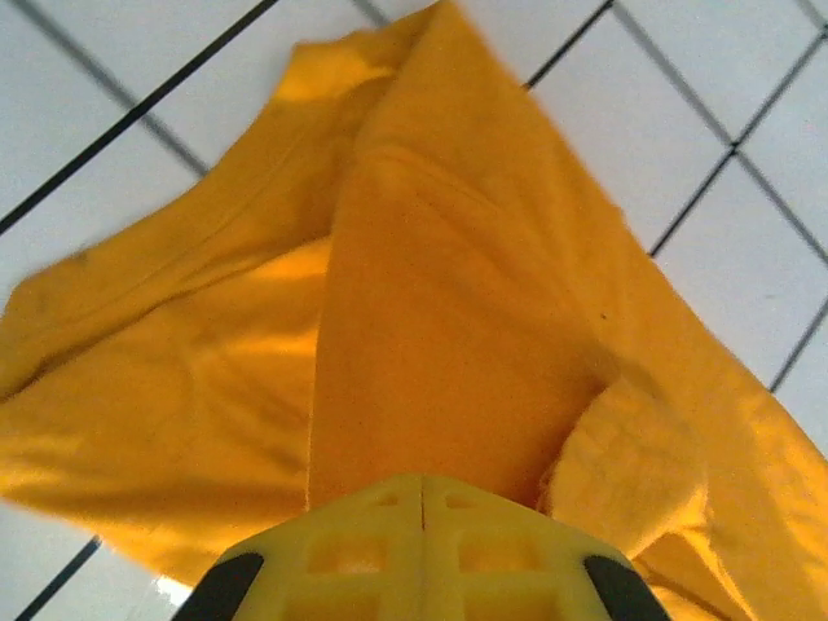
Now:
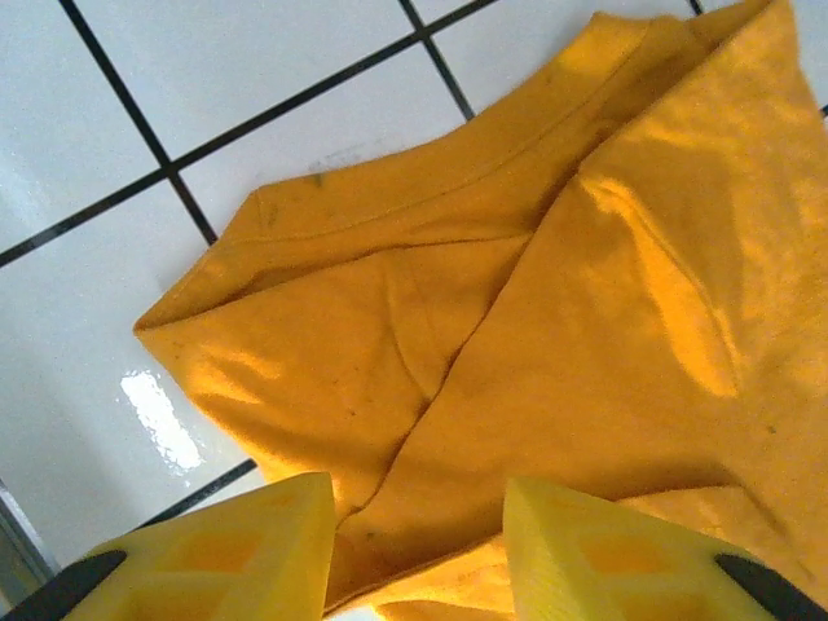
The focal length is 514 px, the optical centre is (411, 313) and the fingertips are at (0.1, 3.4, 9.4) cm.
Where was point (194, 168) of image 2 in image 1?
out of view
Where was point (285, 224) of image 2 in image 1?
[57, 308]
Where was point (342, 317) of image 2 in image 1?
[137, 376]
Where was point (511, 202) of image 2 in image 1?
[272, 227]
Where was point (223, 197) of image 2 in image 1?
out of view
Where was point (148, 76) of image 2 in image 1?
out of view
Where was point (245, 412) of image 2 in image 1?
[64, 492]
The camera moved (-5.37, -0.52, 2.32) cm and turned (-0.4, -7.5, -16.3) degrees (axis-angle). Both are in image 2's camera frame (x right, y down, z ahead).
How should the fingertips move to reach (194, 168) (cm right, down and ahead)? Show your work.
Match in image 1: out of view, so can't triangulate
Depth ≈ 17.2 cm
Right of the camera = (x - centre x) × depth / focal length = (194 - 411) × 17.2 / 514 = -7.3 cm
Down from the camera = (y - centre y) × depth / focal length = (168 - 313) × 17.2 / 514 = -4.9 cm
From the fingertips = (right, down, depth) - fingertips = (-7.3, -4.9, 17.2) - (0.1, 3.4, 9.4) = (-7.4, -8.3, 7.8) cm
Between the fingers? no
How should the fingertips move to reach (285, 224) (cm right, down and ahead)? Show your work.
Match in image 1: (57, 308)
Lens distortion: small
Corrected for the turn = (57, 308) rotated by (0.4, 7.5, 16.3) degrees = (162, 222)
Disparity in x = 162 - 285 = -123 px
Pixels from centre = 162 - 411 = -249 px
Depth = (focal length × move right - pixels from centre × move ahead) / disparity = (514 × (-5.37) - (-249) × 2.32) / (-123) = (-2760.18 - (-577.68)) / (-123) = -2182.5 / (-123) = 17.7 cm
Right of the camera = (x - centre x) × depth / focal length = (285 - 411) × 17.7 / 514 = -4.3 cm
Down from the camera = (y - centre y) × depth / focal length = (224 - 313) × 17.7 / 514 = -3.1 cm
From the fingertips = (right, down, depth) - fingertips = (-4.3, -3.1, 17.7) - (0.1, 3.4, 9.4) = (-4.4, -6.5, 8.3) cm
Between the fingers? no
